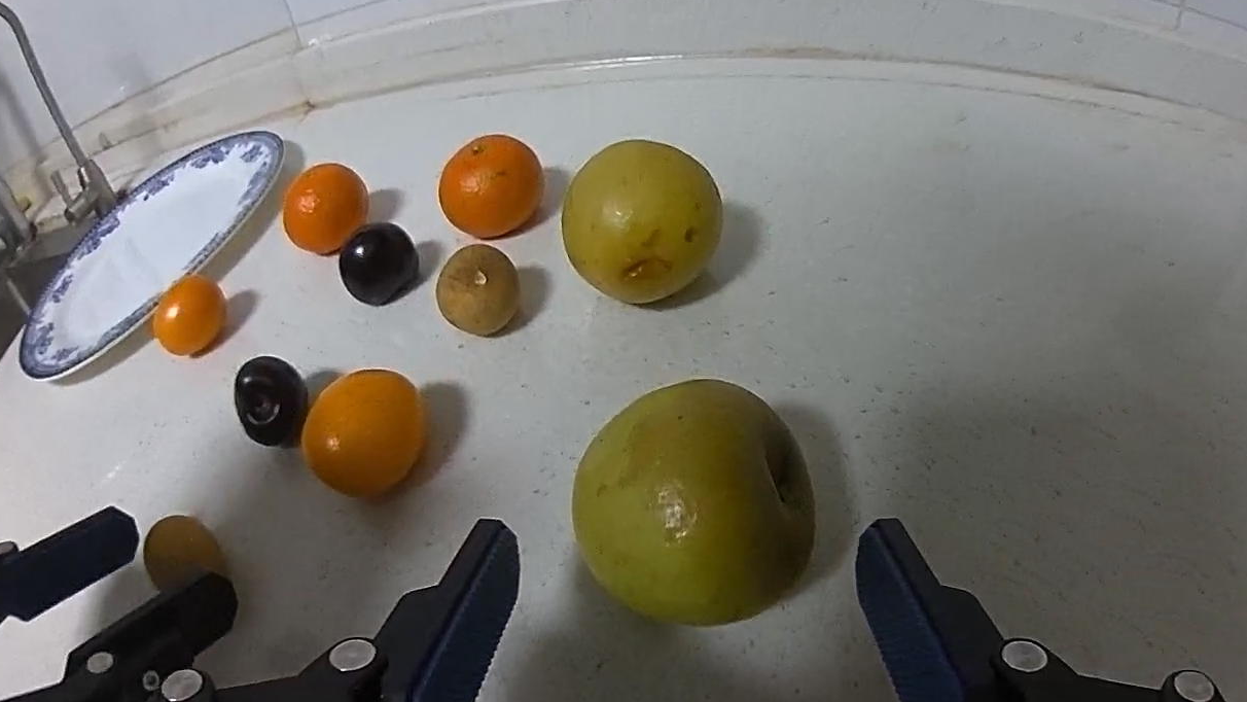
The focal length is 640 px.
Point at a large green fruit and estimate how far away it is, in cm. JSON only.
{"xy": [691, 505], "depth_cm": 10.4}
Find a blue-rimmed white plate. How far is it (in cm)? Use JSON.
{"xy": [177, 217], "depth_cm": 29.9}
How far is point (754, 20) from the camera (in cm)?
31.7
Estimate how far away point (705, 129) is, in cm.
28.1
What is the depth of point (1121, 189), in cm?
23.1
